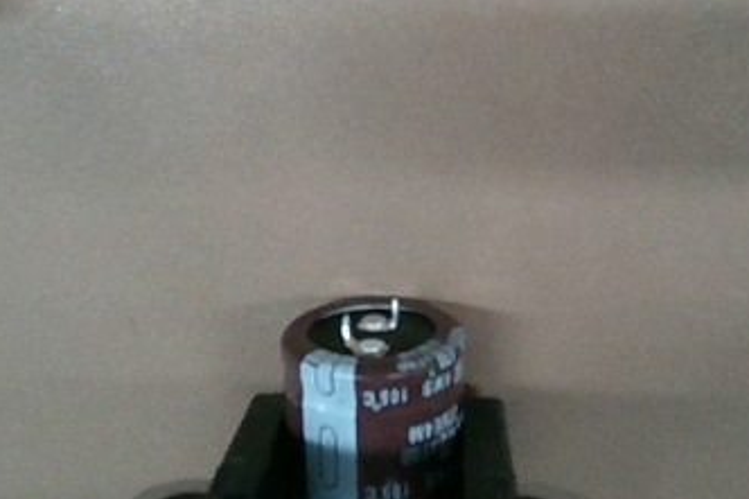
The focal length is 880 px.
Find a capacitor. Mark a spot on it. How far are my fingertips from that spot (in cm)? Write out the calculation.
Where the fingertips would meet: at (374, 478), depth ≈ 16.4 cm
Capacitor: at (373, 364), depth ≈ 13.1 cm
Forward = object depth - fingertip depth = 13.1 - 16.4 = -3.3 cm
Right of the fingertips ≈ 0.2 cm
Down from the fingertips ≈ -3.0 cm
Distance = √(forward² + right² + down²) = √((-3.3)² + 0.2² + (-3.0)²) = 4.5 cm
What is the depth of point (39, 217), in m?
0.16
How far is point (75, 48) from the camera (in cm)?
15.6
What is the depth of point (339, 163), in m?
0.16
